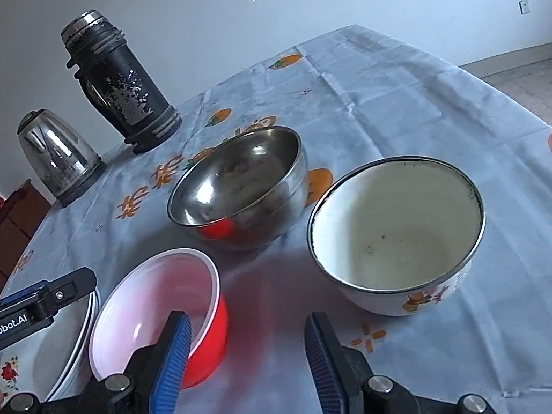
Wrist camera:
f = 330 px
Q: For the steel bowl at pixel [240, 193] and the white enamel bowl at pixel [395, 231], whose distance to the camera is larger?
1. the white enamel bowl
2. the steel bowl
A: 2. the steel bowl
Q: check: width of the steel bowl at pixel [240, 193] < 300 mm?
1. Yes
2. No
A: 1. Yes
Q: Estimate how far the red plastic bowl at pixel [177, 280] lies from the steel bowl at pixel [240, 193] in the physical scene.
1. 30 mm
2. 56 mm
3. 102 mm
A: 3. 102 mm
